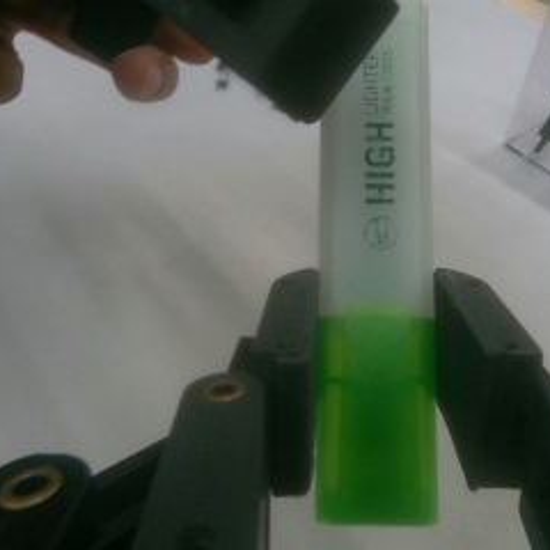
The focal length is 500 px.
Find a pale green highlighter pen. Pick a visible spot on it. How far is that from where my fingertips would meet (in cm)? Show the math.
Where the fingertips would meet: pixel (371, 304), depth ≈ 11.2 cm
Pale green highlighter pen: pixel (376, 425), depth ≈ 7.7 cm
Forward = object depth - fingertip depth = 7.7 - 11.2 = -3.5 cm
Right of the fingertips ≈ -0.2 cm
Down from the fingertips ≈ 1.7 cm
Total distance = √(forward² + right² + down²) = √((-3.5)² + (-0.2)² + 1.7²) = 3.9 cm
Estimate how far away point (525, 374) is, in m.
0.069
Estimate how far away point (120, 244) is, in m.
0.224
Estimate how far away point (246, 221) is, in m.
0.239
